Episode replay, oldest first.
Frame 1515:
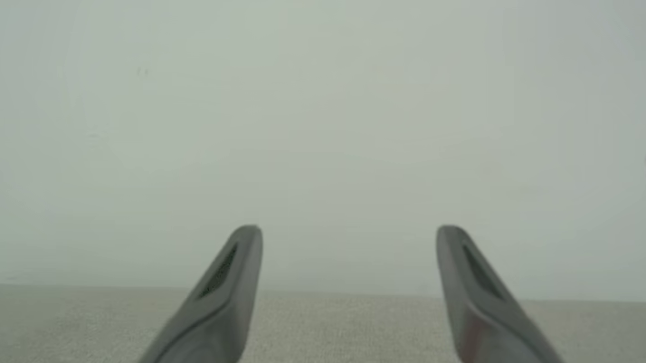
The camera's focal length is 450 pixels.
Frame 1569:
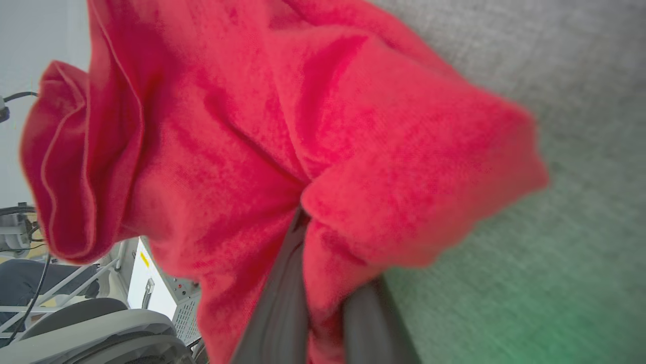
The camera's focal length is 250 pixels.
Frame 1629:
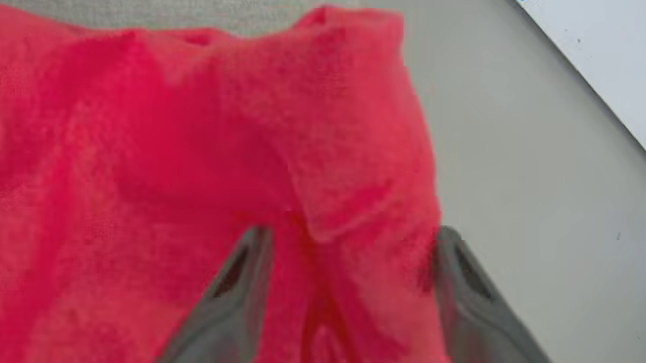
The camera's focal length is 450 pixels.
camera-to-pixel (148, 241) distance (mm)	134
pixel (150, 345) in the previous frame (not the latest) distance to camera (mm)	262
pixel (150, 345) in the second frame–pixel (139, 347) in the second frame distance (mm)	13
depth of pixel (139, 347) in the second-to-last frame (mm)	250
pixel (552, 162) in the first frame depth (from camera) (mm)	590
